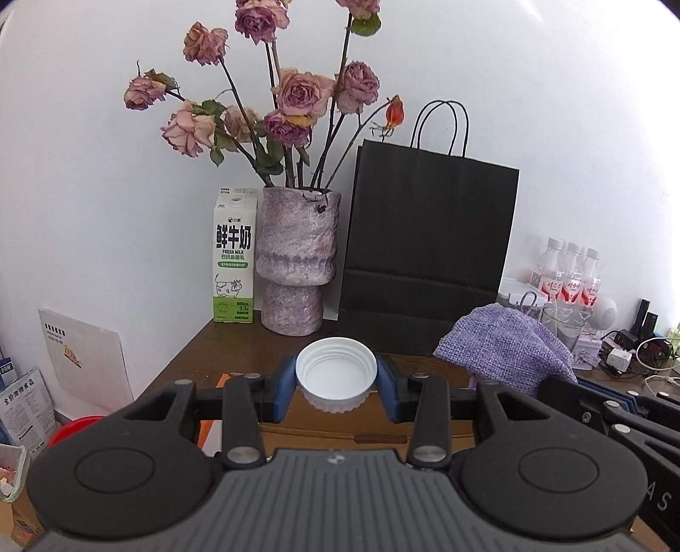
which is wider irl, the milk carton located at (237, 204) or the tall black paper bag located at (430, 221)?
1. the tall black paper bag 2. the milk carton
1
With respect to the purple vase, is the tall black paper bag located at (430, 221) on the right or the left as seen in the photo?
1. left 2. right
2
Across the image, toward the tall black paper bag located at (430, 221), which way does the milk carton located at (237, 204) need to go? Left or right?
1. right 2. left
1
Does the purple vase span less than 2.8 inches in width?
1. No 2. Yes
1
